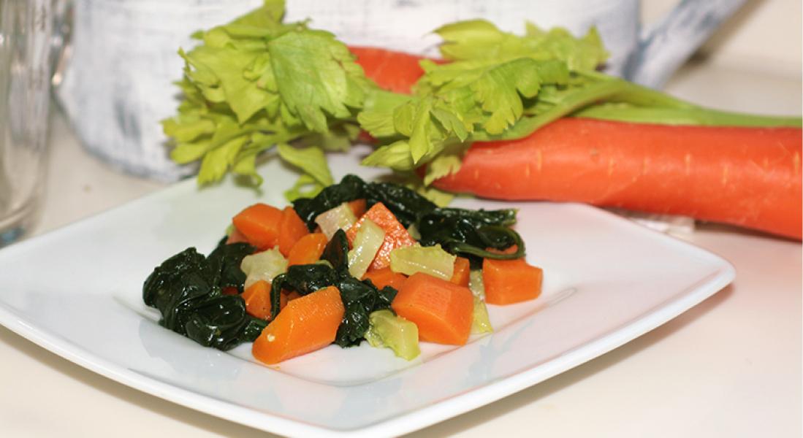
The direct distance between the whole carrot at <389, 67> and the diced carrot at <301, 326> works out to 0.16 meters.
Between the whole carrot at <389, 67> and the diced carrot at <301, 326>, the one lying at greater depth is the whole carrot.
Measured along its longest side, the diced celery at <422, 260> is about 0.02 meters.
The true width of the carrot cube at <436, 308> is 0.02 meters.
Based on the photo, the length of the diced carrot at <301, 326> is estimated at 0.03 meters.
